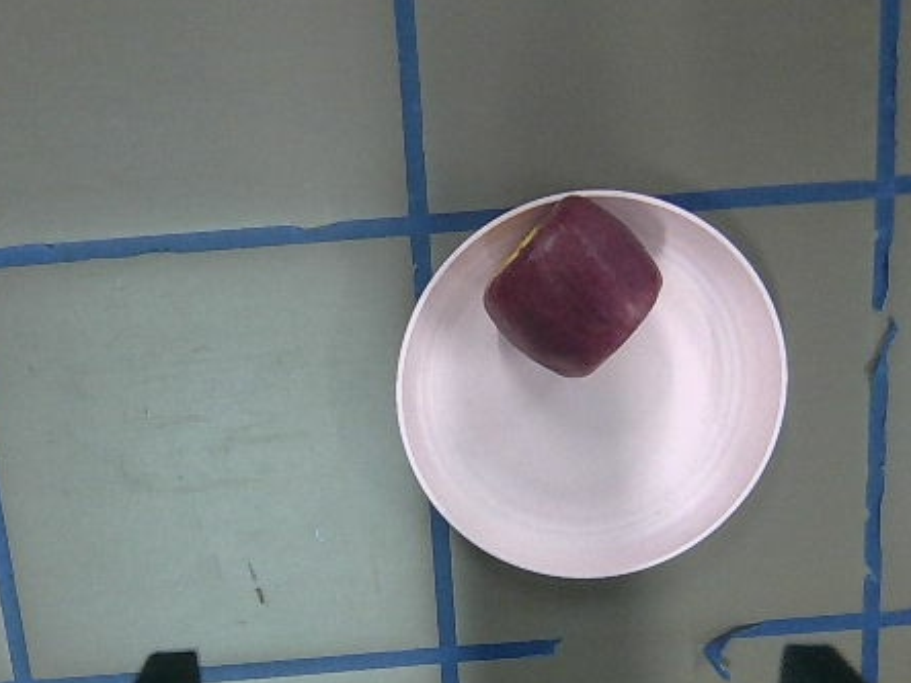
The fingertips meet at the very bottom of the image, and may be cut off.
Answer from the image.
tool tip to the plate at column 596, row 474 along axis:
14in
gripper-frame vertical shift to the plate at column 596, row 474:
down: 2in
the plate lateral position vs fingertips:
right: 3in
